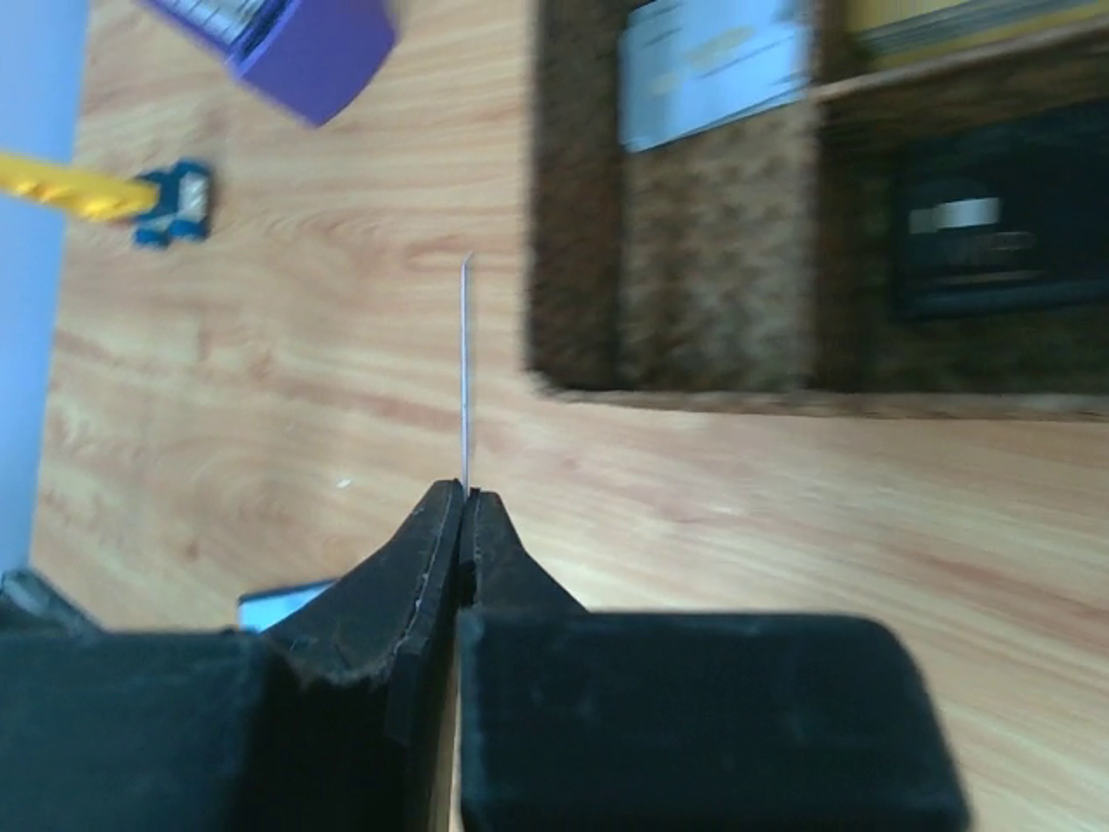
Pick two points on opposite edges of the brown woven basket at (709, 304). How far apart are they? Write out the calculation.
True size ≈ 10.0 cm
Edges: (882, 71), (882, 415)
Size in the image = 415 − 71 = 344 px
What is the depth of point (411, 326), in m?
0.447
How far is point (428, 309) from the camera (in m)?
0.438
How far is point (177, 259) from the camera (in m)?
0.636
